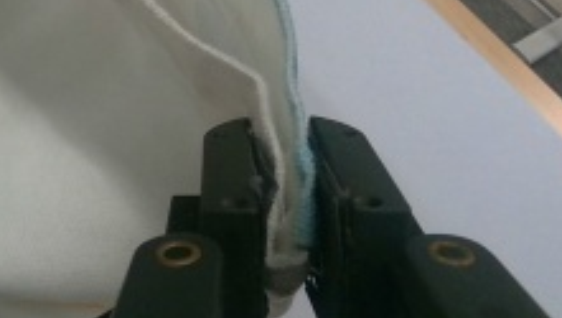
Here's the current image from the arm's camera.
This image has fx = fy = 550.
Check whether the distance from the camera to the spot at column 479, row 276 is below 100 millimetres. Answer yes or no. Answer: Yes
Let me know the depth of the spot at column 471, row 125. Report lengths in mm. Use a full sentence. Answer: The spot at column 471, row 125 sits 403 millimetres from the camera.
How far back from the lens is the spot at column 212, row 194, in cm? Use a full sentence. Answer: The spot at column 212, row 194 sits 8.1 centimetres from the camera.
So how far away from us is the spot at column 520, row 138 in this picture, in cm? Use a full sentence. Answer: The estimated depth of the spot at column 520, row 138 from the camera is 41.1 centimetres.
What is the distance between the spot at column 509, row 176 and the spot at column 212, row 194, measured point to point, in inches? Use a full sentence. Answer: The distance from the spot at column 509, row 176 to the spot at column 212, row 194 is 13.7 inches.
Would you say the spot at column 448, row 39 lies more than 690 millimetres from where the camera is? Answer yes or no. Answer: No
